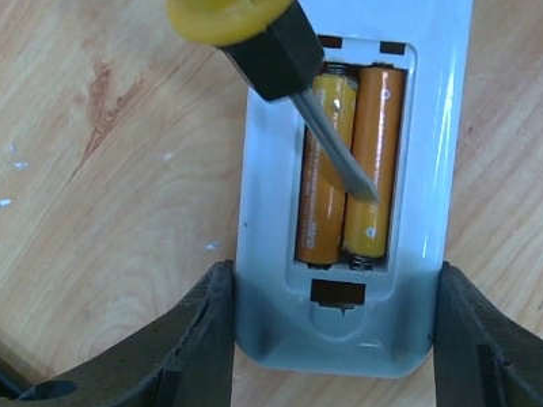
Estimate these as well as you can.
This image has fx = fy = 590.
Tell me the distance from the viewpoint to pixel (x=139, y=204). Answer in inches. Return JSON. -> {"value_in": 6.1}
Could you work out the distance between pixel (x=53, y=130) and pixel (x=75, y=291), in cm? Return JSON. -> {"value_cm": 4.2}
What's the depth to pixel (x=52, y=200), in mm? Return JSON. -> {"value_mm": 158}
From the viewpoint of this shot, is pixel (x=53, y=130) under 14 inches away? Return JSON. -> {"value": true}
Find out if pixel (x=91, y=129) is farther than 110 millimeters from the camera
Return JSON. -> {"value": true}
